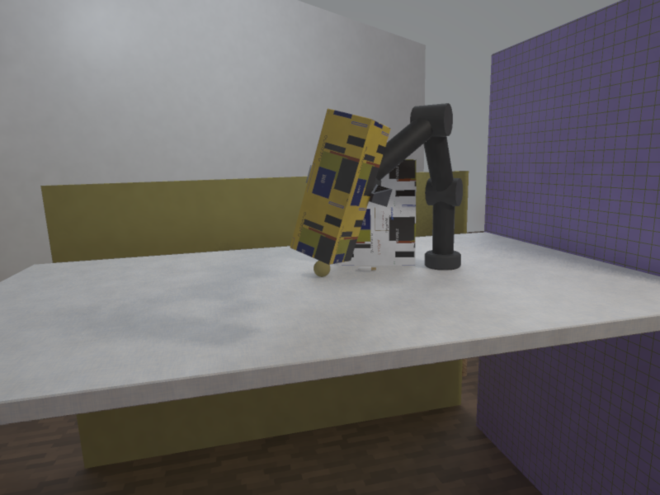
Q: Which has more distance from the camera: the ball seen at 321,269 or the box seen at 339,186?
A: the ball
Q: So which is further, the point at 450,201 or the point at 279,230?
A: the point at 279,230
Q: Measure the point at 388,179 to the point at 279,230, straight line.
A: 59.1 centimeters
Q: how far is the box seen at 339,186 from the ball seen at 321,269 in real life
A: 44.3 centimeters
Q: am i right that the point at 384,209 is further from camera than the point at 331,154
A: yes
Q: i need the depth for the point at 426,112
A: 88.9 centimeters
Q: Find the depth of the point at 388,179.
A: 105.0 centimeters
